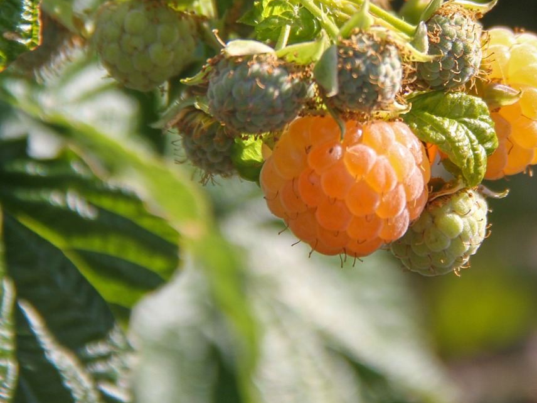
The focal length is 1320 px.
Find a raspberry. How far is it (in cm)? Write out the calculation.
Position in the image: (345, 183)
Edges: (260, 181), (425, 184)
Apparent size = √((425 - 260)² + (184 - 181)²) = 165 px
True size ≈ 2.0 cm
Distance = focal length × true size / apparent size = 1320 × 2.0 / 165 = 16.0 cm
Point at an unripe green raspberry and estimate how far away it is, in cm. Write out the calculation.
Position in the image: (143, 41)
Edges: (94, 32), (194, 49)
Apparent size = √((194 - 94)² + (49 - 32)²) = 101 px
True size ≈ 1.3 cm
Distance = focal length × true size / apparent size = 1320 × 1.3 / 101 = 17.0 cm
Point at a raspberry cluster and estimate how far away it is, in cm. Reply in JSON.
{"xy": [332, 71], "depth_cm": 15.3}
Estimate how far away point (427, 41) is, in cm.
16.0
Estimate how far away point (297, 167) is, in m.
0.158
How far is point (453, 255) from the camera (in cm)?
16.2
